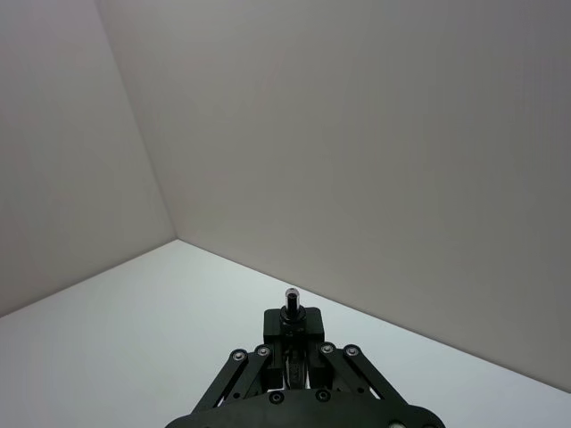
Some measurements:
Input: Out of the spot at pixel <64, 347> and the spot at pixel <259, 415>, which is closer in?
Output: The spot at pixel <259, 415> sits closer.
Input: Out of the spot at pixel <102, 116> and the spot at pixel <475, 169>, which is closer in?
Output: The spot at pixel <475, 169> sits closer.
Input: Out of the spot at pixel <382, 287> and the spot at pixel <208, 70>, which is closer in?
Output: The spot at pixel <382, 287> sits closer.
Input: What's the z-distance of the spot at pixel <516, 75> from the camera?
Output: Depth: 25.9 centimetres.
